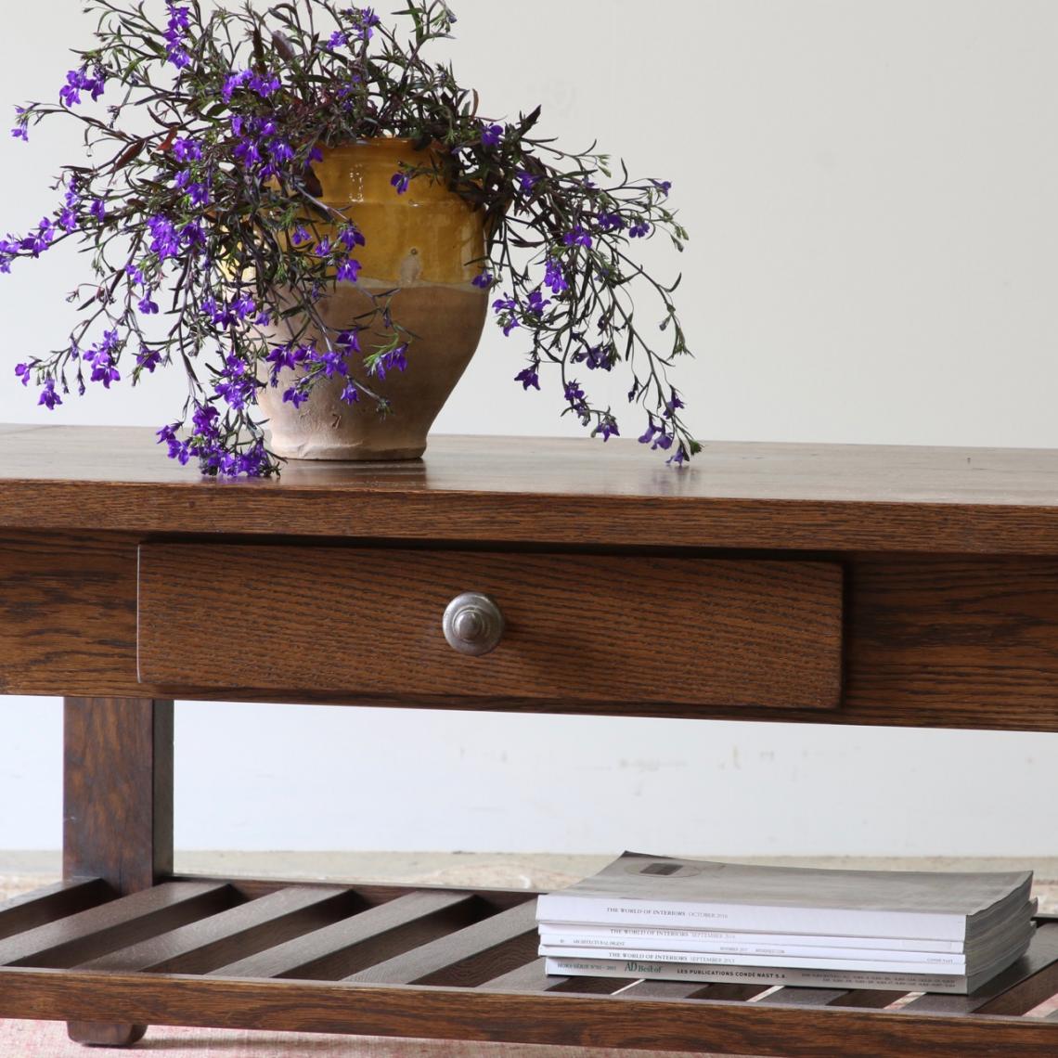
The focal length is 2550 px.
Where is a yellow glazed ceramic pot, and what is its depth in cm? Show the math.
Location: (420, 303)
Edges: (356, 456), (423, 151)
Size in pixels = sqrt((423 - 356)**2 + (456 - 151)**2) = 312 px
Physical size ~ 20.7 cm
Distance from the camera = focal length * physical size / size in pixels = 2550 * 20.7 / 312 = 169.2 cm
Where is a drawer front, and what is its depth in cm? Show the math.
Location: (535, 602)
Edges: (143, 612), (836, 634)
Size in pixels = sqrt((836 - 143)**2 + (634 - 612)**2) = 693 px
Physical size ~ 41.2 cm
Distance from the camera = focal length * physical size / size in pixels = 2550 * 41.2 / 693 = 151.6 cm
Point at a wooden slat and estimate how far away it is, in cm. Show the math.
Location: (232, 932)
Edges: (80, 968), (354, 896)
Size in pixels = sqrt((354 - 80)**2 + (968 - 896)**2) = 283 px
Physical size ~ 21.8 cm
Distance from the camera = focal length * physical size / size in pixels = 2550 * 21.8 / 283 = 196.4 cm
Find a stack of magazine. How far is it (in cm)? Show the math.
Location: (786, 924)
Edges: (536, 916), (1032, 929)
Size in pixels = sqrt((1032 - 536)**2 + (929 - 916)**2) = 496 px
Physical size ~ 33.9 cm
Distance from the camera = focal length * physical size / size in pixels = 2550 * 33.9 / 496 = 174.3 cm
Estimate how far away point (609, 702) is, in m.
1.51
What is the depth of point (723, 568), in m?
1.49
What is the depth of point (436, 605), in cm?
151.6
